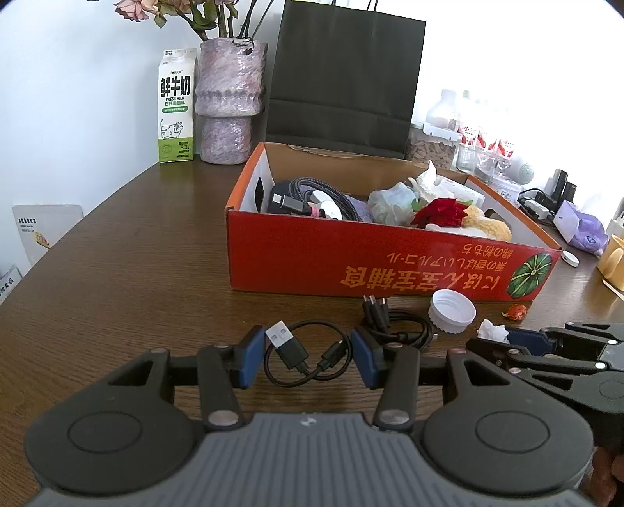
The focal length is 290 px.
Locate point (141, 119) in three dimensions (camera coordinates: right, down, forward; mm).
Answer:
(-396, -334, 545)

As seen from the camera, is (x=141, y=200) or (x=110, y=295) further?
(x=141, y=200)

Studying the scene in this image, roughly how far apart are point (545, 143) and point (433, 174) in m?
0.573

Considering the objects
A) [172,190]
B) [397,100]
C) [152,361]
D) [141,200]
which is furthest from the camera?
[397,100]

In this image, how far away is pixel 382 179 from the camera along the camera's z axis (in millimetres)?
407

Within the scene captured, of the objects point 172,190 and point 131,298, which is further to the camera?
point 172,190

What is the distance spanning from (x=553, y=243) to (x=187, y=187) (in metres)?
0.494

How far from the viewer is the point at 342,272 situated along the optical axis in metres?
0.219

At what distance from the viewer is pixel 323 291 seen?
9.10 inches

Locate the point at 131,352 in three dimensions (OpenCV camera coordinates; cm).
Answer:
(-12.1, 6.3, 16.5)

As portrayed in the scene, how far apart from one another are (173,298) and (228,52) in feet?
1.371

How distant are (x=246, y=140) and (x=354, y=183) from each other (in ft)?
0.780

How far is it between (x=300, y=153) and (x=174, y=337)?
0.296 m

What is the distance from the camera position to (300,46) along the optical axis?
1.308ft

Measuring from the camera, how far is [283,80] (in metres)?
0.431

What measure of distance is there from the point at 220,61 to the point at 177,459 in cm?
52.8

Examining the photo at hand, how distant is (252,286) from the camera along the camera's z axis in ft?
0.742

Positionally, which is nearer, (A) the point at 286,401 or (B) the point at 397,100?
(A) the point at 286,401

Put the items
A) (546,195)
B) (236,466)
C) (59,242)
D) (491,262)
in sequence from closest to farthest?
(236,466) < (491,262) < (59,242) < (546,195)

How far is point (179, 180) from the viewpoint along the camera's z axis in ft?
1.417

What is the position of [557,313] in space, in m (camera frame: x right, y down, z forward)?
(0.291, 0.062, 0.246)

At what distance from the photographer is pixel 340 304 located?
0.231m

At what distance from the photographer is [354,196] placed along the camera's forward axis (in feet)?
1.375
